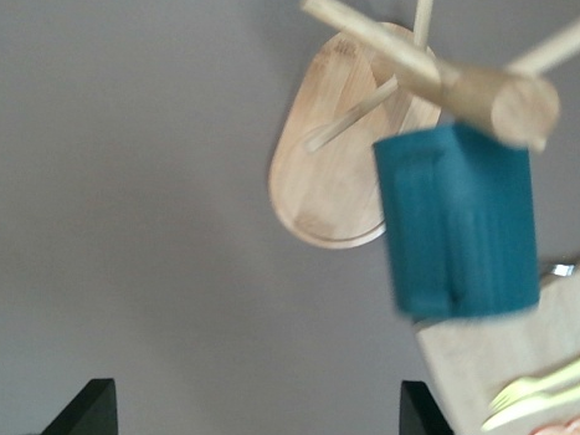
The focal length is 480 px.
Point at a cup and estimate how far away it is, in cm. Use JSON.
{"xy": [456, 190], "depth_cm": 21.9}
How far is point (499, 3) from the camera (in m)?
0.42
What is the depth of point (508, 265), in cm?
22.9
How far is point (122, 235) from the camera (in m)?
0.50
